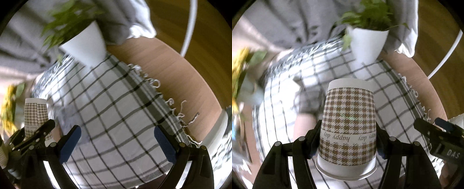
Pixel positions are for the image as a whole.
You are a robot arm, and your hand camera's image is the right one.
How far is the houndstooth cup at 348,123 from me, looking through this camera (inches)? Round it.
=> The houndstooth cup at 348,123 sits 3 in from the camera.
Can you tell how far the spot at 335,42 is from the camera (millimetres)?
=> Relative to the camera, the spot at 335,42 sits at a depth of 362 mm.
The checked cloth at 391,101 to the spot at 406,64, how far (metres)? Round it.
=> Between the checked cloth at 391,101 and the spot at 406,64, the distance is 0.23 m.
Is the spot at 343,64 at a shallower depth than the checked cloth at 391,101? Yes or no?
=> No
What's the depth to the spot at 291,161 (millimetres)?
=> The range from the camera to the spot at 291,161 is 200 mm.
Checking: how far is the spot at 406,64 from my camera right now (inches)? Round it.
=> In camera coordinates, the spot at 406,64 has a depth of 13 in.
